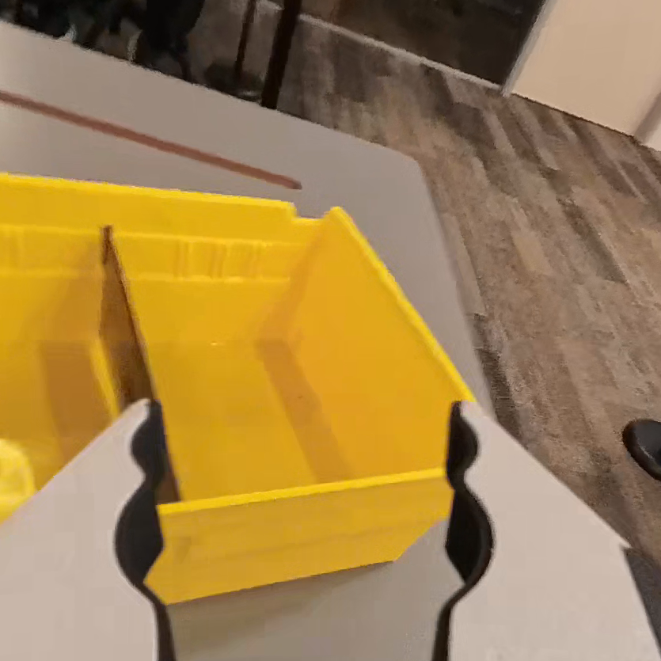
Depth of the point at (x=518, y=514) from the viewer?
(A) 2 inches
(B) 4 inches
(B) 4 inches

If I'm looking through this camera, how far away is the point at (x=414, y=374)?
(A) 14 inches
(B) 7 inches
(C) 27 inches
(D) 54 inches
(A) 14 inches

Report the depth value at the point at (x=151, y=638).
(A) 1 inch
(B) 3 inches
(B) 3 inches

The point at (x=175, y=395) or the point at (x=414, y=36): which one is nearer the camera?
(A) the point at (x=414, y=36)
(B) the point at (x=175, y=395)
(B) the point at (x=175, y=395)

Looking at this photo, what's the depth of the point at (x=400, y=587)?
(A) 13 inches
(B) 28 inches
(A) 13 inches

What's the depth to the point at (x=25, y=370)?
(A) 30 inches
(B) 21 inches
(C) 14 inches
(C) 14 inches

